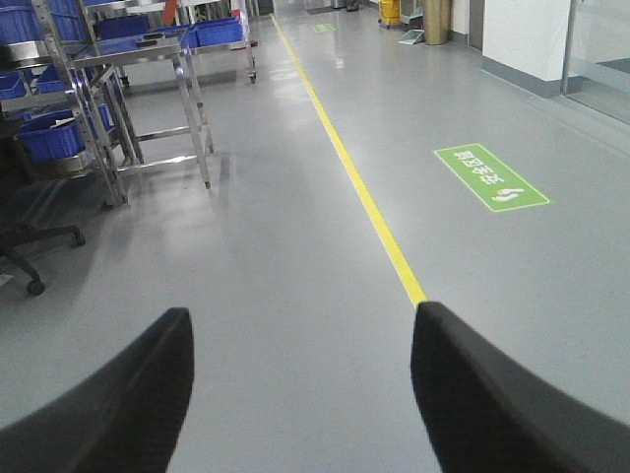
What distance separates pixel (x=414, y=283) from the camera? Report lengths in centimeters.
175.7 cm.
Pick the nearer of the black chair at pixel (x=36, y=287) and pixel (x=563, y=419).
Pixel (x=563, y=419) is in front.
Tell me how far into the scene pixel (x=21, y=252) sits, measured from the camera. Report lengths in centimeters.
I'd say 235.3 cm.
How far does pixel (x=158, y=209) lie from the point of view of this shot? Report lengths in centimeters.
Close to 256.9 cm.
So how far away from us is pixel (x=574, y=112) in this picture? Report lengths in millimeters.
3000 mm, roughly.
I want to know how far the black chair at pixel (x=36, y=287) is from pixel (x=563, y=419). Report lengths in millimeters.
Just about 2273 mm.
